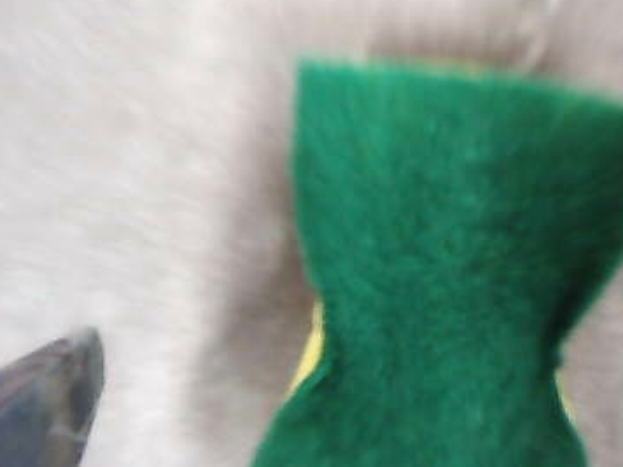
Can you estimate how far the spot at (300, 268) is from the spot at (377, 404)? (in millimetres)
42 millimetres
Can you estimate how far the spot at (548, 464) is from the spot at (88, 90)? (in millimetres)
125 millimetres
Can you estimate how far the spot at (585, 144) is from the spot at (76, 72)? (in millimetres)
114 millimetres
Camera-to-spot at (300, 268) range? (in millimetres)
173 millimetres
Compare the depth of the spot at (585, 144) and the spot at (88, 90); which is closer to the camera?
the spot at (585, 144)
